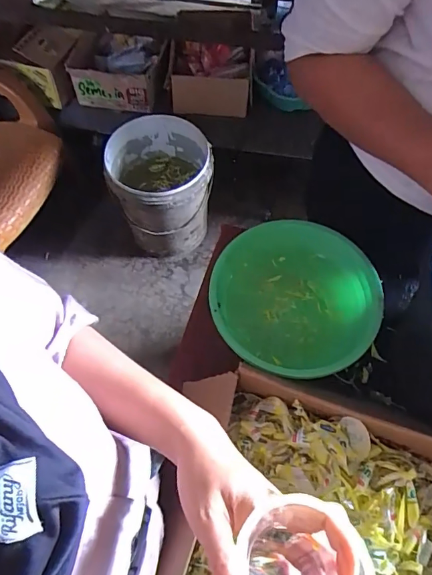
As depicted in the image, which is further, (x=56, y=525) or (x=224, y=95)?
(x=224, y=95)

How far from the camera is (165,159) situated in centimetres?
139.8

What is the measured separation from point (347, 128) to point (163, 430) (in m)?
0.389

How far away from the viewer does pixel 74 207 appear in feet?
5.207

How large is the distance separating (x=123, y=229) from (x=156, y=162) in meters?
0.295

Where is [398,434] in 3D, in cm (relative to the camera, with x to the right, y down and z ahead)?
(21.4, 17.2, 50.4)

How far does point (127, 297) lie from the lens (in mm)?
1471

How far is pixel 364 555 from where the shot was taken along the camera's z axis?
0.224 meters

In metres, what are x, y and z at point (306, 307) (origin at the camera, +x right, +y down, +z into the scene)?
(0.134, 0.030, 0.637)

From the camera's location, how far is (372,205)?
1.367 m

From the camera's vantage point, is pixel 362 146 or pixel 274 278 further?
pixel 274 278

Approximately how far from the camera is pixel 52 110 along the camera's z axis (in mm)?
1377

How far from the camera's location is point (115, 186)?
1175 mm

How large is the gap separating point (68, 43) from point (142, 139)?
32.9 centimetres

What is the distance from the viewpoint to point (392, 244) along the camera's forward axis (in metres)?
1.460

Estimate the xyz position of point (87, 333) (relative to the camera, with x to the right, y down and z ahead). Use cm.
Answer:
(-11.7, 4.2, 39.3)

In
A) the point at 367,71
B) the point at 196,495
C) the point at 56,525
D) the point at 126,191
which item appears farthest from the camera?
the point at 126,191

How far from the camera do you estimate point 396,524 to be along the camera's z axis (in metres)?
0.473

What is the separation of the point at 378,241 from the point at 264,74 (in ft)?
2.168

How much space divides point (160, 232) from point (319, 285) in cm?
75.6

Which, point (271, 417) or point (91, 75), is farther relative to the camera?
point (91, 75)

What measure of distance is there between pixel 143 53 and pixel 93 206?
543 millimetres

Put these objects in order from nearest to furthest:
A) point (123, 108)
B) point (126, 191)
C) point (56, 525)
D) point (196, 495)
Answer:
point (56, 525)
point (196, 495)
point (126, 191)
point (123, 108)
